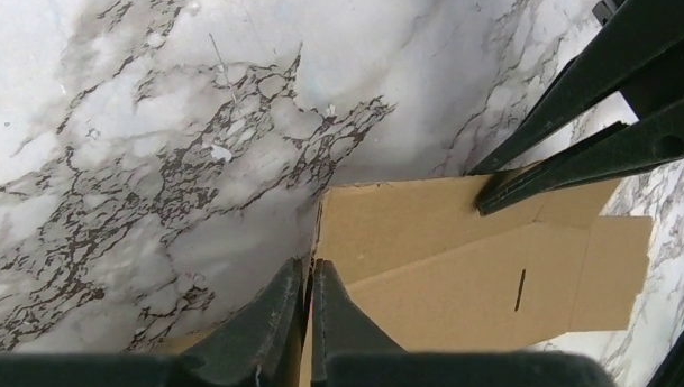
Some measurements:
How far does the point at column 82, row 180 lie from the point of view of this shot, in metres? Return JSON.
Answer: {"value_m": 0.164}
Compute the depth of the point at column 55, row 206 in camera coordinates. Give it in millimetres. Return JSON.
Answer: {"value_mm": 160}
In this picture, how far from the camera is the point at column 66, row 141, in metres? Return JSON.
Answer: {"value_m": 0.160}
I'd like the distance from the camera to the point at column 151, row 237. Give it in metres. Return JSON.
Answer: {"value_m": 0.179}
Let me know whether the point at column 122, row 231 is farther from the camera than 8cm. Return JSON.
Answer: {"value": true}
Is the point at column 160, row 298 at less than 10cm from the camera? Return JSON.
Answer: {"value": false}
